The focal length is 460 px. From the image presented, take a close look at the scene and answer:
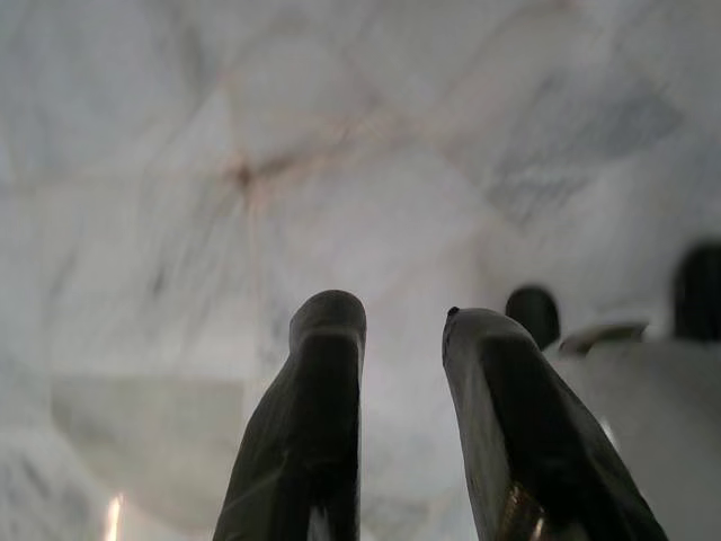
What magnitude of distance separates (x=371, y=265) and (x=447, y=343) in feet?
1.816

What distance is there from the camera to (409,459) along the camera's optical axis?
66.1cm

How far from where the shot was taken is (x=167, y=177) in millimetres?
707

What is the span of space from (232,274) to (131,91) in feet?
1.208

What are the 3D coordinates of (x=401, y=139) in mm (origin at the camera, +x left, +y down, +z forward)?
(-53, -183, 633)

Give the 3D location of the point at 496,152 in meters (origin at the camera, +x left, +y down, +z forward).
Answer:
(-0.181, -0.161, 0.618)

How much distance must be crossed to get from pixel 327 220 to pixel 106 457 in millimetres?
558

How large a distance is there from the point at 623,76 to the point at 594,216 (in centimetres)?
18.8

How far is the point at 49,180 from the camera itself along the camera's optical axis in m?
0.808

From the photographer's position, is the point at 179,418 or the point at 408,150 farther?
the point at 179,418

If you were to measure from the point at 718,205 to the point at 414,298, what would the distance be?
413mm

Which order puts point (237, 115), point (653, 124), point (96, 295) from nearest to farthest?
point (653, 124)
point (237, 115)
point (96, 295)

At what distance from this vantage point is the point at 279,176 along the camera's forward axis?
2.167ft

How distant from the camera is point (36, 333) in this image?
0.790 m

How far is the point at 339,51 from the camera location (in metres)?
0.636

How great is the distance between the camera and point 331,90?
2.102ft

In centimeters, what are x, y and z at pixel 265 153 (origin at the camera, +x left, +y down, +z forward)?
(14.4, -17.0, 66.2)

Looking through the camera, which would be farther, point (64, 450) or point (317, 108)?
point (64, 450)

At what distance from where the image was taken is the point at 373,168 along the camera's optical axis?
64.1 centimetres

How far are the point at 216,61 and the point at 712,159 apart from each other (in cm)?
69.9

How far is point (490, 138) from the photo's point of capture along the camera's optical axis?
2.027 ft

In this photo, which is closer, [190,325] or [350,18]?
[350,18]

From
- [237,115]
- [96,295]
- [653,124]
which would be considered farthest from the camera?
[96,295]
